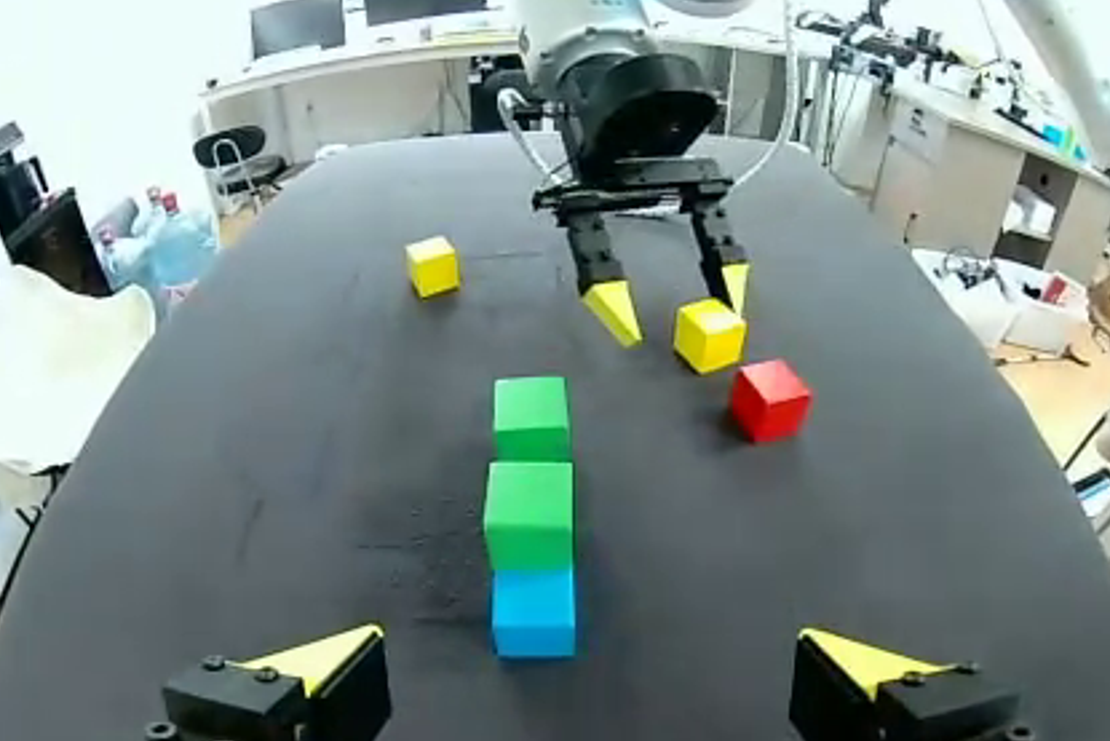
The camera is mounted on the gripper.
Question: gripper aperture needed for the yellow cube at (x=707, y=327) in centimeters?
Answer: 4.3 centimeters

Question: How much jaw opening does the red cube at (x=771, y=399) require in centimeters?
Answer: 4.3 centimeters

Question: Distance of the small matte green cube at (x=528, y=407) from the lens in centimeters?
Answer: 23.0 centimeters

